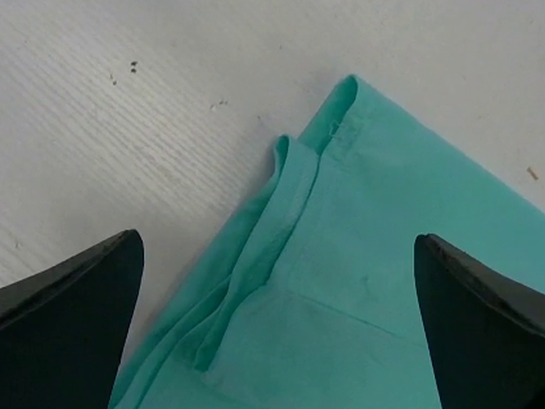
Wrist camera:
Operator: From the camera, how far is the point at (x=370, y=165)?
Robot: 25.6 centimetres
Operator: What's the 3D distance the point at (x=466, y=1) to the point at (x=431, y=109)?
Robot: 6.7 centimetres
Operator: depth from camera for the point at (x=345, y=269)
Robot: 25.7 centimetres
Operator: What's the camera depth reading for the point at (x=466, y=1)?
Robot: 27.9 centimetres
Operator: Would you say the point at (x=70, y=347) or the point at (x=431, y=109) is farther from the camera?
Robot: the point at (x=431, y=109)
Operator: Say the depth of the point at (x=186, y=292).
Robot: 23.3 centimetres
Operator: Is the point at (x=515, y=199) nearer than 20 centimetres to the camera or not? (Y/N)
Robot: N
